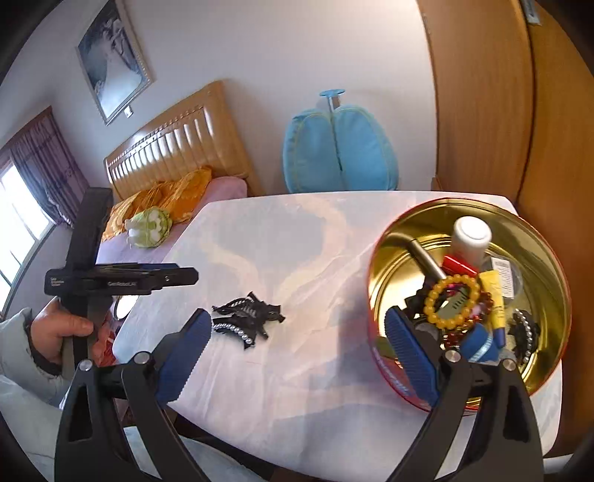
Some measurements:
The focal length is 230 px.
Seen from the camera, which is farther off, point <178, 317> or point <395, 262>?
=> point <178, 317>
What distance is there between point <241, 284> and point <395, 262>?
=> roughly 9.7 inches
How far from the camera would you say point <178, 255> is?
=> roughly 19.4 inches
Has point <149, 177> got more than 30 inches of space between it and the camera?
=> yes
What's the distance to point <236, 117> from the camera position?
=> roughly 43.7 inches
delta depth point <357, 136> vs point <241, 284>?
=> roughly 13.9 inches
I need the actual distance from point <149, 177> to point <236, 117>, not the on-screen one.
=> roughly 37.7 inches
